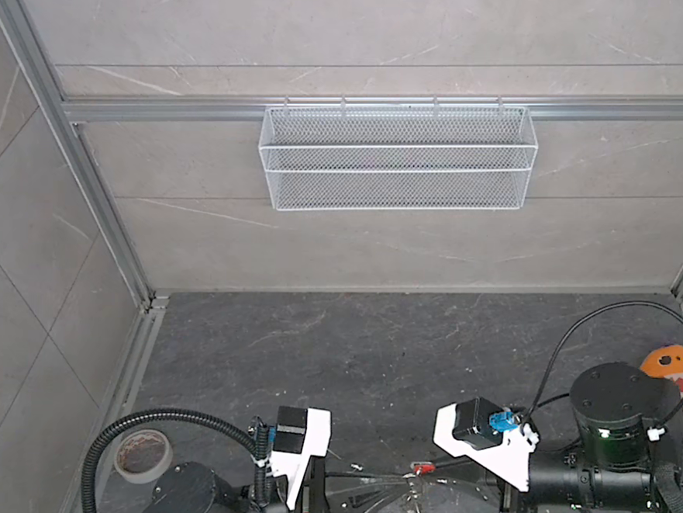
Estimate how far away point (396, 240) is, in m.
1.16
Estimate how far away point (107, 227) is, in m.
1.09
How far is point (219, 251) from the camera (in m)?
1.18
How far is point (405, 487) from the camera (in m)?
0.54
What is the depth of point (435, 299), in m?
1.23
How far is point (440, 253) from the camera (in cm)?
118.7
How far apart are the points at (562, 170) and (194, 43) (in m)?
0.66
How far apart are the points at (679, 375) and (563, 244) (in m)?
0.36
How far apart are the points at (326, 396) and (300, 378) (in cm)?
6.9
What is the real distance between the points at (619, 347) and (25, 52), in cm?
114.2
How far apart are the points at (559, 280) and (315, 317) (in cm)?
53.6
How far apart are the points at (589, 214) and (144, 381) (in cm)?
92.3
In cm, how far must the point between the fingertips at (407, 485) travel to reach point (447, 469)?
5.8
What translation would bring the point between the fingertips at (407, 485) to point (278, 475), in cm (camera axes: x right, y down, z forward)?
-11.8, -1.7, -3.1
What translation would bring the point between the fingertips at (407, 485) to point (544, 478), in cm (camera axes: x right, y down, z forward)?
10.8, -2.8, -8.7
